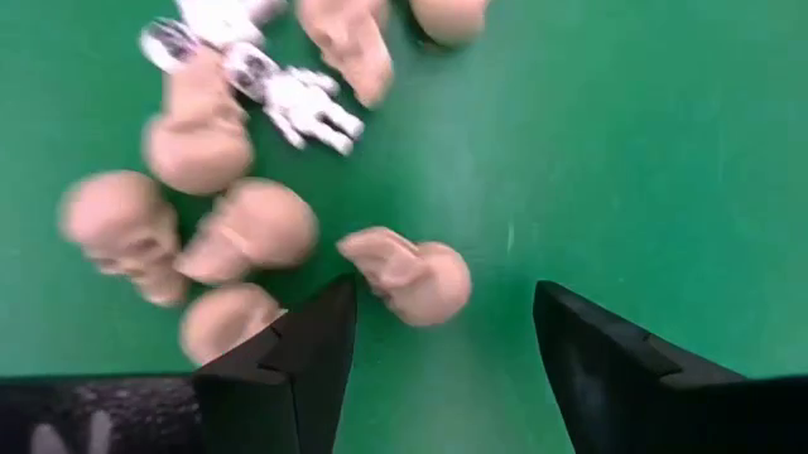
Which way should I jog the tool to line it up with the skull seen at (119, 218), left or right? Tell me briefly.
Left!

